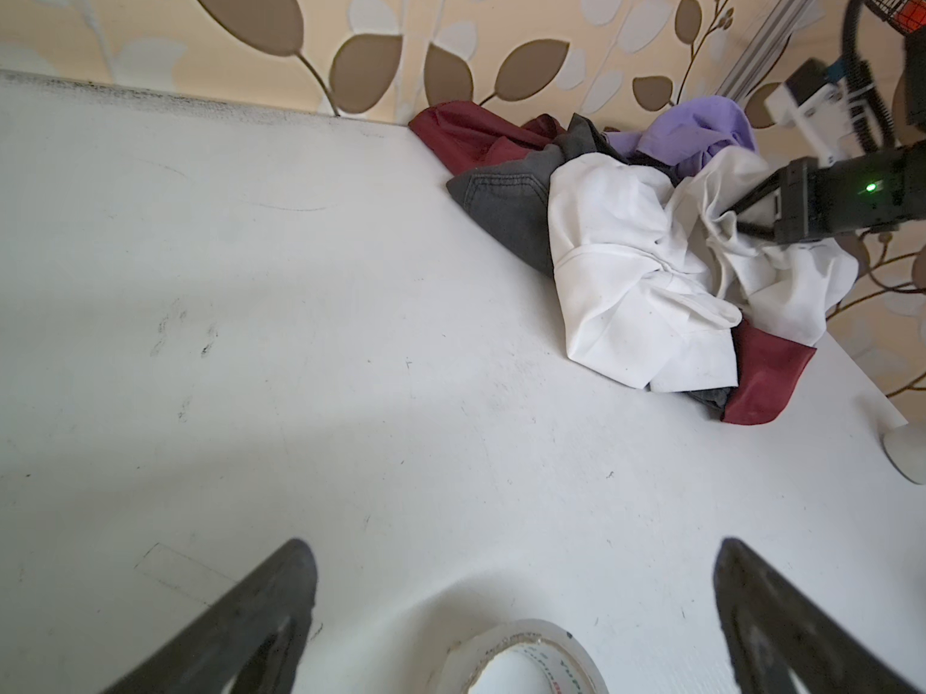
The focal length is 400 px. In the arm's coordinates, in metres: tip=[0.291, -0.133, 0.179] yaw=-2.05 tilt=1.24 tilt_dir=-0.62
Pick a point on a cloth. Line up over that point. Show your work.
Cloth: at (622, 265)
Where the gripper would land: (391, 658)
Offset right in the image ≈ 0.144 m
Offset up in the image ≈ 0.267 m
Image right, in the arm's axes = (cos(yaw), sin(yaw)) = (cos(-2.05), sin(-2.05)) = (-0.461, -0.887)
Image up, in the arm's axes = (-sin(yaw), cos(yaw)) = (0.887, -0.461)
Move = offset right × image right + offset up × image up = 0.144 × (-0.461, -0.887) + 0.267 × (0.887, -0.461) = (0.170, -0.251) m
Goal = tip + move = (0.291, -0.133) + (0.170, -0.251) = (0.461, -0.384) m
Distance to move = √(0.170² + (-0.251)²) = 0.303 m
Already lined up (within 0.02 m)? 0.303 ≥ 0.02, so no
